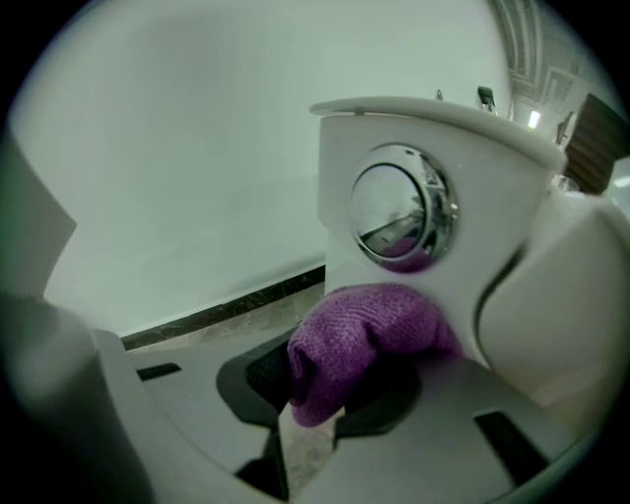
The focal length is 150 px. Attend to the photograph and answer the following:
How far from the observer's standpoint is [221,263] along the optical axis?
351 mm

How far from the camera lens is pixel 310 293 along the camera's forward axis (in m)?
0.571

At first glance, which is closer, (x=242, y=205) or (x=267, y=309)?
(x=242, y=205)

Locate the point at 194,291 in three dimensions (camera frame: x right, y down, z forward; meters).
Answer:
(-0.354, 0.115, 0.347)

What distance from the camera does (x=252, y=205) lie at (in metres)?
0.311

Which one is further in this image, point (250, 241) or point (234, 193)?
point (250, 241)

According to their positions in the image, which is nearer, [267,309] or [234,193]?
[234,193]

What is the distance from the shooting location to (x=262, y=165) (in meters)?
0.271

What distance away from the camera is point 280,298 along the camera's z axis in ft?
1.785

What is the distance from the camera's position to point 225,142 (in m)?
0.209

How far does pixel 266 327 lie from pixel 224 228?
34.8 cm

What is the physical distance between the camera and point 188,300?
1.149 feet

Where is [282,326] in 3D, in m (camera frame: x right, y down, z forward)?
(-0.123, 0.253, 0.467)

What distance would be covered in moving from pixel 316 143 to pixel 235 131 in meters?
0.171

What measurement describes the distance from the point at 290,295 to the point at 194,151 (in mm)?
524

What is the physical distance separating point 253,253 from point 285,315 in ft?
0.844

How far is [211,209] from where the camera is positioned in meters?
0.266

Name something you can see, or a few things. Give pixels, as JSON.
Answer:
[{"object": "chrome flush button", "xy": [399, 211]}]
